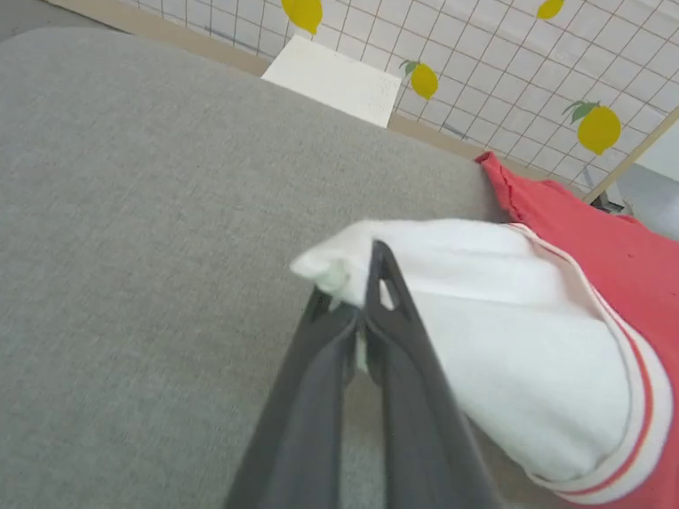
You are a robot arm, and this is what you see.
Prompt: Using depth, how far is the surface at (86, 426) from the surface at (174, 97)? No need to be exact. Use a full sentence.
Response: As the crow flies, the surface at (86, 426) to the surface at (174, 97) is 22 centimeters.

Prompt: Work out which of the surface at (114, 423) and the surface at (144, 267) is closer to the camera. Use a full sentence.
Response: Looking at the surface at (114, 423) and the surface at (144, 267), the camera sits closer to the surface at (114, 423).

Prompt: I want to know how far the surface at (151, 175) is from the camera. No need to be exact. Use a full sentence.
Response: The z-distance from the camera to the surface at (151, 175) is 25 centimeters.

